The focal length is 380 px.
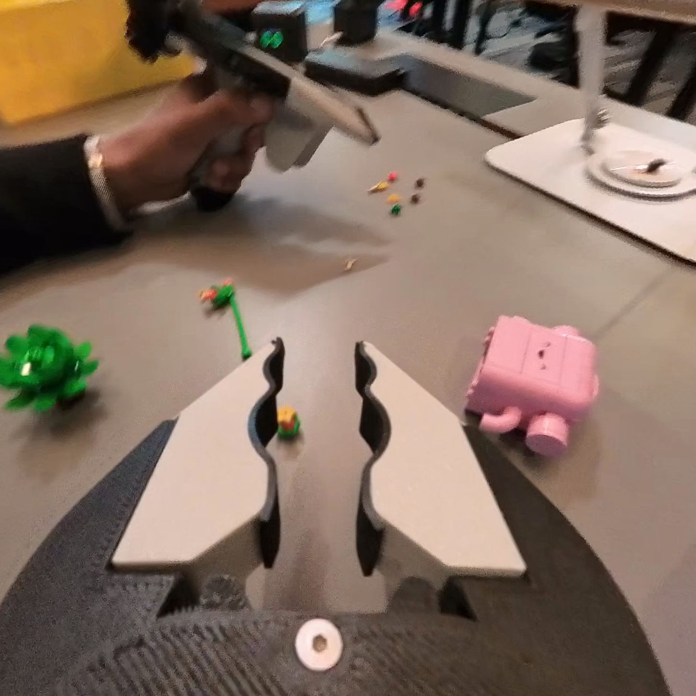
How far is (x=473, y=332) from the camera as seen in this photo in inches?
9.75

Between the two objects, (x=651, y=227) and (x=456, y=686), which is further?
(x=651, y=227)

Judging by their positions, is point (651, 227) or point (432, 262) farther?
point (651, 227)

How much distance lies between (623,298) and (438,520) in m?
0.267

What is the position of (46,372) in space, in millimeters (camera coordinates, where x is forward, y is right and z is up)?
(173, -144, -12)

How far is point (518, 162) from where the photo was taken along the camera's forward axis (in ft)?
1.292

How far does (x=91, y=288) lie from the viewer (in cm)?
27.0

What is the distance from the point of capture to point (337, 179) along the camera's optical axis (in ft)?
1.243

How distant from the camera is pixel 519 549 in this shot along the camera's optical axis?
6.5 centimetres

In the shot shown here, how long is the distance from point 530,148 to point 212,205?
31.6 cm

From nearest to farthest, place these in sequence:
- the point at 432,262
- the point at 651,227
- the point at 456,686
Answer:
the point at 456,686 < the point at 432,262 < the point at 651,227

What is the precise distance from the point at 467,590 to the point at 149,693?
1.81 inches

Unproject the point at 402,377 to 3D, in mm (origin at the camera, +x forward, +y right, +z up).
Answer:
(112, 15, -9)

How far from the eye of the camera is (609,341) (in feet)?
0.800

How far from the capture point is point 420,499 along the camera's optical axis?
73 millimetres

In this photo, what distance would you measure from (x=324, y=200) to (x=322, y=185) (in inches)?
1.14

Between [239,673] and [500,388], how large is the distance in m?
0.164

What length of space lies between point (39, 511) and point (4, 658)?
15.7cm

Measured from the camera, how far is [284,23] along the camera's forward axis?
1.940 ft

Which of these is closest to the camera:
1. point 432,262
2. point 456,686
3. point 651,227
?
point 456,686

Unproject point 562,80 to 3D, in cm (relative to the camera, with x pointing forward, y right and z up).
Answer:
(184.2, 92.2, 114.9)

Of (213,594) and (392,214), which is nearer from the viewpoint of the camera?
(213,594)

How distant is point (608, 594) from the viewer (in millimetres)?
60
